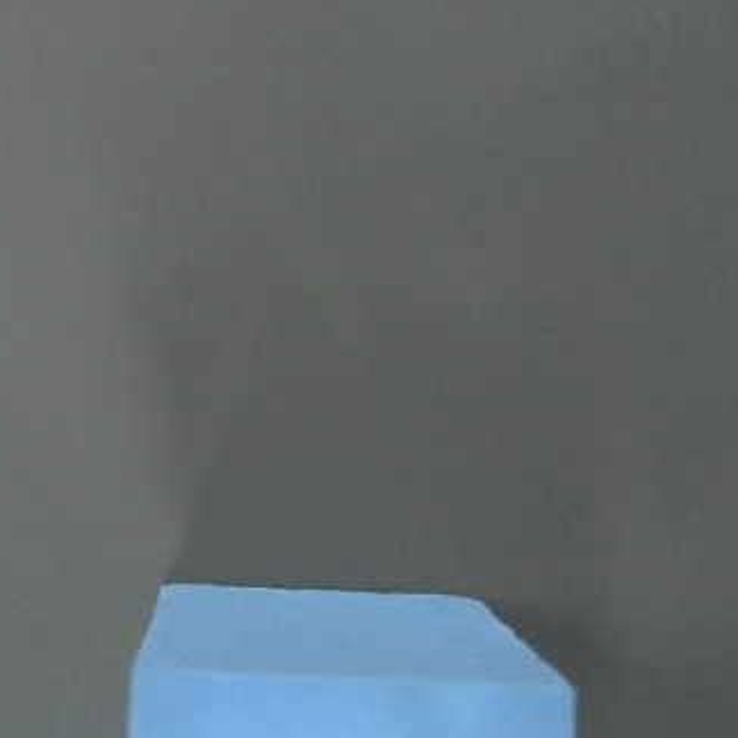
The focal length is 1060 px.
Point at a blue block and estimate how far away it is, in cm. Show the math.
Location: (267, 691)
Endpoints: (133, 690), (572, 690)
Apparent size = 572 - 133 = 439 px
True size ≈ 5.9 cm
Distance from the camera = focal length * true size / apparent size = 1060 * 5.9 / 439 = 14.2 cm
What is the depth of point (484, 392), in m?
0.21
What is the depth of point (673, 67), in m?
0.21
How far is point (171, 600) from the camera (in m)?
0.19
